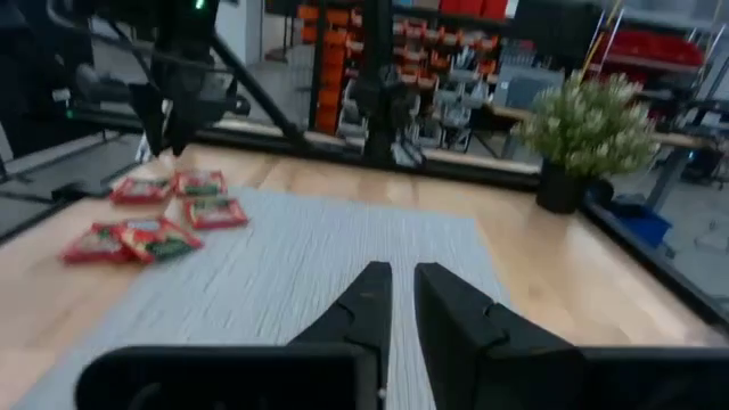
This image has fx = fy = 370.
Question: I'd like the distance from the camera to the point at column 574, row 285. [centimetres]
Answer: 42.4 cm.

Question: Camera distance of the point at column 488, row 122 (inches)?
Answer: 86.0 in.

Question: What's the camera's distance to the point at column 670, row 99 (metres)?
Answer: 3.076 m.

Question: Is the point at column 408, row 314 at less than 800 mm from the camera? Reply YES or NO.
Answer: YES.

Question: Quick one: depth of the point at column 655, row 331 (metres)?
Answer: 0.367 m.

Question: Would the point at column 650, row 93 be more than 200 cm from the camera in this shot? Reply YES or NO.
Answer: YES.

